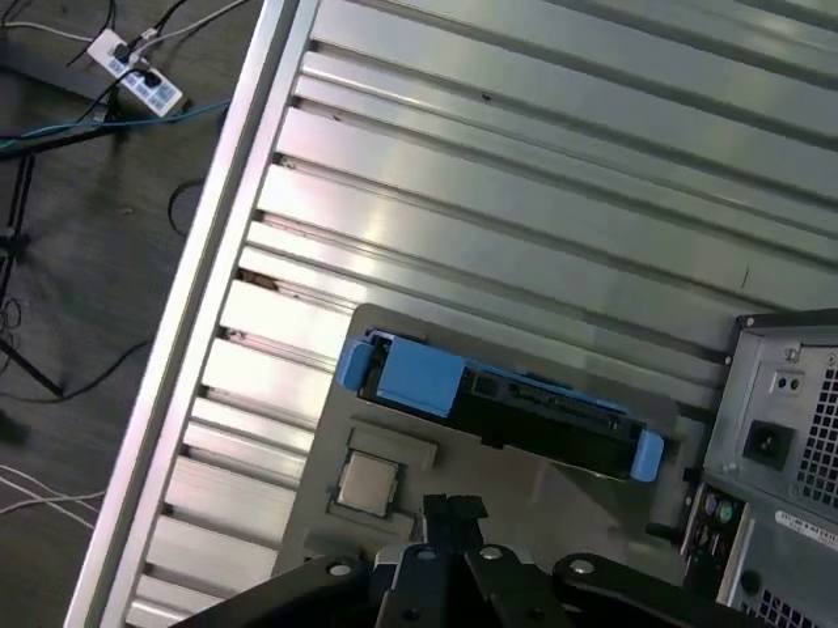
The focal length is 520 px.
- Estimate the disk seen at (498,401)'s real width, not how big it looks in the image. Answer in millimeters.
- 27 mm.
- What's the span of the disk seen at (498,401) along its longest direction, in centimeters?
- 11.1 cm.
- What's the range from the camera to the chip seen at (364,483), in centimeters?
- 31.8 cm.
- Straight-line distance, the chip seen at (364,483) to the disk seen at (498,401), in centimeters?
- 16.5 cm.
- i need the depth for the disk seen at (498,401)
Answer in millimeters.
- 183 mm.
